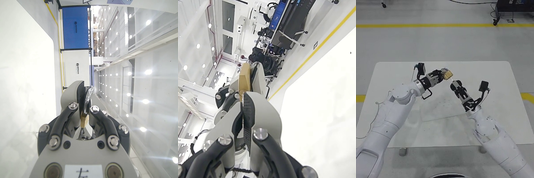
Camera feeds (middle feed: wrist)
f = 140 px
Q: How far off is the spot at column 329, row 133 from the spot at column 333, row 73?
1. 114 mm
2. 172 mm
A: 2
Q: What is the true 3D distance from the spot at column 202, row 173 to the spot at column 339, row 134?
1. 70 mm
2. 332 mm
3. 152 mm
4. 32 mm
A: 2
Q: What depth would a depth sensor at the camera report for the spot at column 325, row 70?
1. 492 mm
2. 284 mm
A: 1
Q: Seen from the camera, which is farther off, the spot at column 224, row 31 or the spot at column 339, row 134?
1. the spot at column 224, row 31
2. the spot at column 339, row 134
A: 1
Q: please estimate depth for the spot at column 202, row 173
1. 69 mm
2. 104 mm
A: 1
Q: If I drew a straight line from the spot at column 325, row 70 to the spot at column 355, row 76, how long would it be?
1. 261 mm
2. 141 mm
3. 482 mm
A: 2
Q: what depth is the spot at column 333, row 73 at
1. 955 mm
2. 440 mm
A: 2
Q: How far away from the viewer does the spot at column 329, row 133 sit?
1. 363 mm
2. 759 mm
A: 1
